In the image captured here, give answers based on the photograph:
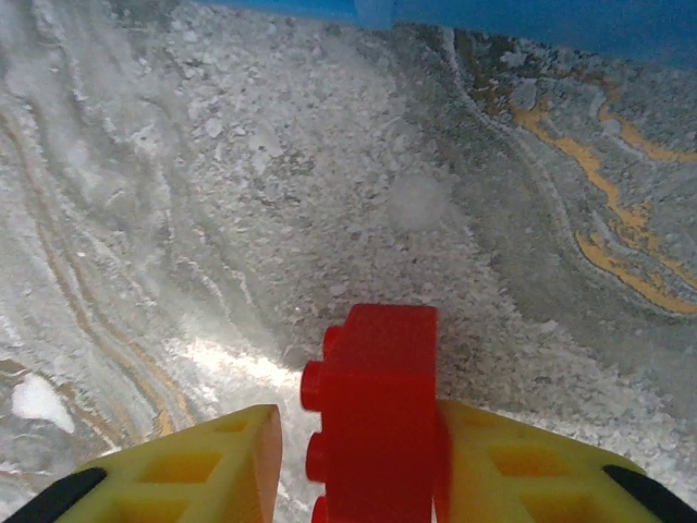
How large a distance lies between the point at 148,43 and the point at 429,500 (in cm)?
10.9

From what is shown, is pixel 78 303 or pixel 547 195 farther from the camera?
pixel 78 303

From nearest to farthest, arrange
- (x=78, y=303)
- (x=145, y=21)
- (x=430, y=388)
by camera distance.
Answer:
1. (x=430, y=388)
2. (x=145, y=21)
3. (x=78, y=303)

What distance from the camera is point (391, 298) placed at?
97mm

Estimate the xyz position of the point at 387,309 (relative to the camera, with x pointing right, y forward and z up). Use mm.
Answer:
(8, 95, -11)

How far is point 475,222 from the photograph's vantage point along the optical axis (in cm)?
8.9

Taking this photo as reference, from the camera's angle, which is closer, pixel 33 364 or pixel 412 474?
pixel 412 474

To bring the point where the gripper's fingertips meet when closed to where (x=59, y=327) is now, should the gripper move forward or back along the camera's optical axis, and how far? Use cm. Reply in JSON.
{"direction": "forward", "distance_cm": 2.5}

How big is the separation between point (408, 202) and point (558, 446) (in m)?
0.053

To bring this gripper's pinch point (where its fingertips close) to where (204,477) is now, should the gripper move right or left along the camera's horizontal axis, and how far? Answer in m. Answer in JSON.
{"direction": "left", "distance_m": 0.026}

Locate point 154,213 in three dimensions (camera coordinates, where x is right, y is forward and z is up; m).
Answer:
(-0.048, 0.103, 0.012)

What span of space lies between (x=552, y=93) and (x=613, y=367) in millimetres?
59

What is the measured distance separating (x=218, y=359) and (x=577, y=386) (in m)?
0.087

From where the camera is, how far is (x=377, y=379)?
0.231ft

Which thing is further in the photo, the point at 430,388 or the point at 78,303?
the point at 78,303

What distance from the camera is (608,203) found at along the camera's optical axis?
0.272 feet

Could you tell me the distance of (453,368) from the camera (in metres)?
0.099

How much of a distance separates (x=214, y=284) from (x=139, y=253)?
0.069 feet

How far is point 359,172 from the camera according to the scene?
0.091 meters

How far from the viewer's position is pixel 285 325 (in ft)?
0.342

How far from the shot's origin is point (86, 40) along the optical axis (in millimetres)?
95

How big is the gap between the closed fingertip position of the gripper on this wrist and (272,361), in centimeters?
2.7

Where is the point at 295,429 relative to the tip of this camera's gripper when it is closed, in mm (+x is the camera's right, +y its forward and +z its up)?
(-15, 19, -9)

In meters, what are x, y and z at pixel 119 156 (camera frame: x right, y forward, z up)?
(-0.055, 0.101, 0.025)

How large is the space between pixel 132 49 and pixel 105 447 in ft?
0.368

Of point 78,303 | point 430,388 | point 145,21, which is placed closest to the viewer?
point 430,388

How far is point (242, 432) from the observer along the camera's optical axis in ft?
0.251
